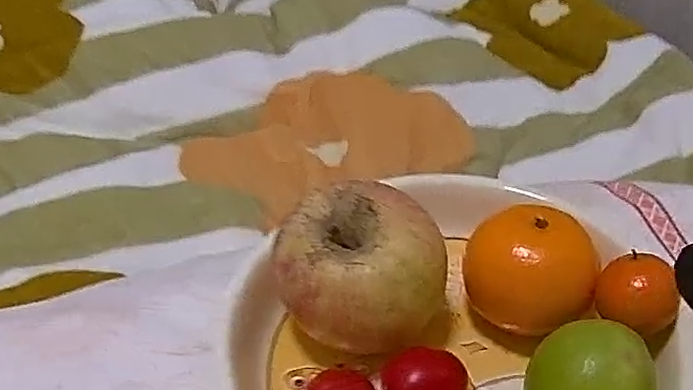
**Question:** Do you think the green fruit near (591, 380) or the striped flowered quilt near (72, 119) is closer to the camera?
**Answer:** green fruit

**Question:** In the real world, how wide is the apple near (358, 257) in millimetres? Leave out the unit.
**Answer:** 70

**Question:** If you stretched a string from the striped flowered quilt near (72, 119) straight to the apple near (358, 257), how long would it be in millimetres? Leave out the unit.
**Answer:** 588

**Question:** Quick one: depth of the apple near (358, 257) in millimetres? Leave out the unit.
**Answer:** 302

